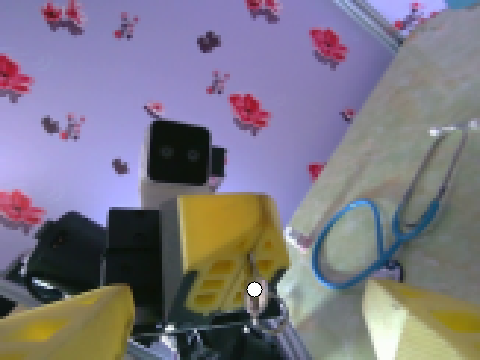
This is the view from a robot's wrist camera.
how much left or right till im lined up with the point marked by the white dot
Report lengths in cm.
right: 0.3
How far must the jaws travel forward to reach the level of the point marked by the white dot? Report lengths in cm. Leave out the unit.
1.8
